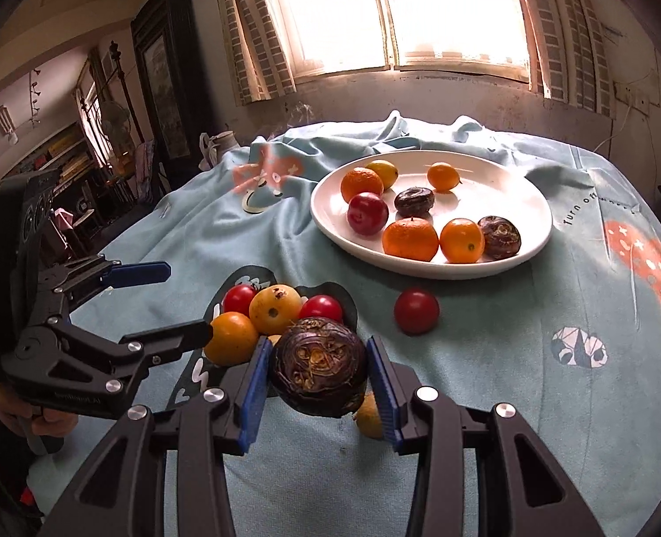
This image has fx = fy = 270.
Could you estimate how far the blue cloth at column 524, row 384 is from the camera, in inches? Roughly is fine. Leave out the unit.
5
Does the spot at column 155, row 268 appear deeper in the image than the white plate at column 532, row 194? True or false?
false
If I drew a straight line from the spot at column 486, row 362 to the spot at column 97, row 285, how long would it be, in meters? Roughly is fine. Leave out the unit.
0.27
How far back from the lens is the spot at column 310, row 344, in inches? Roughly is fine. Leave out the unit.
4
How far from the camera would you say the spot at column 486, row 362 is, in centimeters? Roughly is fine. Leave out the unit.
14
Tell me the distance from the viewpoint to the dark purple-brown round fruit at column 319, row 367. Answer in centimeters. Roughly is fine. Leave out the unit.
10
